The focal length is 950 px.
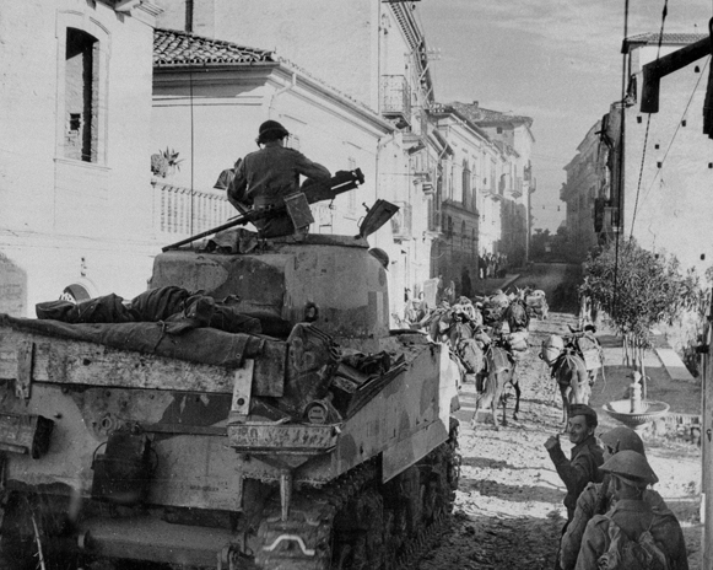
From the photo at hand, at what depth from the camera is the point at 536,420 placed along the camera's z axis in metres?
17.1

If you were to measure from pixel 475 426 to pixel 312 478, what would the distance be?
11219 millimetres

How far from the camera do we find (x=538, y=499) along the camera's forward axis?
11.0 meters

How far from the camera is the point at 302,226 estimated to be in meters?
7.39

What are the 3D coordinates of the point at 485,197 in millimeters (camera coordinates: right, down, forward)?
(8548, -5820, 62829)

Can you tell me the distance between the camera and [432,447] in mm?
8533

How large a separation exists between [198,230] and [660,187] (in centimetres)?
1777

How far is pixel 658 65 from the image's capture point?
267 inches

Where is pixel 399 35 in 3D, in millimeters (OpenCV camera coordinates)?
(1494, -8687, 32941)

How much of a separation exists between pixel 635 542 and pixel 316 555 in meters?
1.83

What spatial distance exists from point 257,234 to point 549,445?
2.80 m

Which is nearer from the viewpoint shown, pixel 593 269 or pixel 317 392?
pixel 317 392

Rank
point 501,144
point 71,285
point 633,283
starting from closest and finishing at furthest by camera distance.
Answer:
point 71,285
point 633,283
point 501,144

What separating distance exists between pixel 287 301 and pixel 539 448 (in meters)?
8.29

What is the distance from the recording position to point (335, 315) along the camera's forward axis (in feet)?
24.1

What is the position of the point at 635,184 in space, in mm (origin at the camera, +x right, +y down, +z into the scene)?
(9231, -3314, 31393)

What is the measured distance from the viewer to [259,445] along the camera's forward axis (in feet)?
17.5

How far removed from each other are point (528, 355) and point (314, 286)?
19.9 m

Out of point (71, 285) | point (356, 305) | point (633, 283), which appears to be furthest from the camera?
point (633, 283)

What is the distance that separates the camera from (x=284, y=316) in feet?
23.0

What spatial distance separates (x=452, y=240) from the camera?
51385 millimetres

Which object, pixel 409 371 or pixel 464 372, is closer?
pixel 409 371

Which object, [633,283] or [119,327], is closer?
[119,327]
